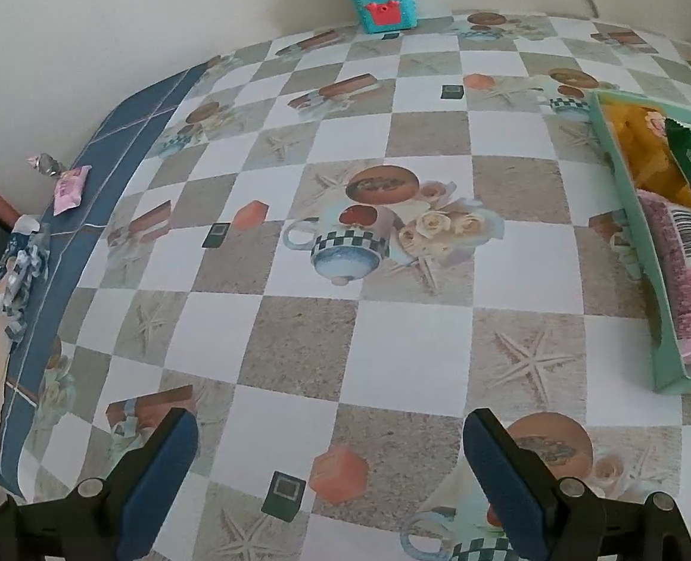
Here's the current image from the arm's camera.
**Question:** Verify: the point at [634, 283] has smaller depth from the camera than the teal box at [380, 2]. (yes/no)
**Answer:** Yes

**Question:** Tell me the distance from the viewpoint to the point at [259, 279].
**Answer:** 24.7 centimeters

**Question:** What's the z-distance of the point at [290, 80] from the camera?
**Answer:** 38.8 centimeters

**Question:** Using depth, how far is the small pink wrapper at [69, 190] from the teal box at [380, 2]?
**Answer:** 48.8 centimeters

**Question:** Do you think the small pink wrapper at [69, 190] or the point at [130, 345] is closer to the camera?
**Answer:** The point at [130, 345]

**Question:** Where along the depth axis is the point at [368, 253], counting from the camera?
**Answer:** 23.1 centimeters

